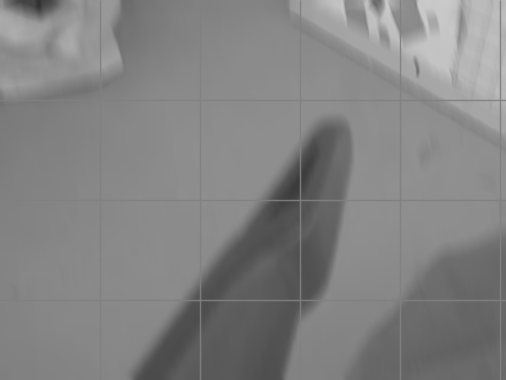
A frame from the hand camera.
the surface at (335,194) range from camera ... 10 cm
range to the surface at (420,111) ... 120 cm
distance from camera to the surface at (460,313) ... 32 cm
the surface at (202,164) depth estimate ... 111 cm
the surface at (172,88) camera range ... 130 cm
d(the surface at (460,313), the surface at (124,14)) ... 145 cm
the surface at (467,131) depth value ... 113 cm
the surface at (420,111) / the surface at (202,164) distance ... 46 cm
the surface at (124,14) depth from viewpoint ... 159 cm
